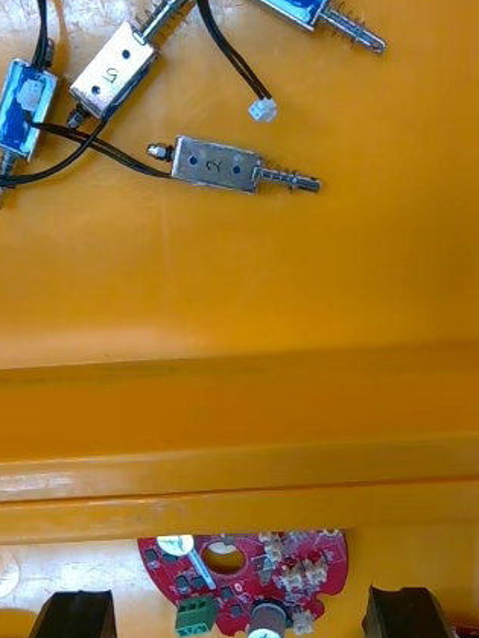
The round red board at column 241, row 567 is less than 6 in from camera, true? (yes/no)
no
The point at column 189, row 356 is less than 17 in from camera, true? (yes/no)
yes
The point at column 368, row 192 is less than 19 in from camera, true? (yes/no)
yes
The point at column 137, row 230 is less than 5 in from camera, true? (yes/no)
no
